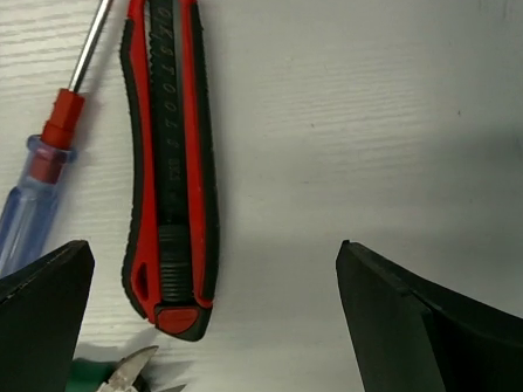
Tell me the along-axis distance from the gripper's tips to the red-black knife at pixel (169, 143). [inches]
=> Around 1.9 in to go.
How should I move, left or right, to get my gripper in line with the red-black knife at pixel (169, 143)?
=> Easy: left.
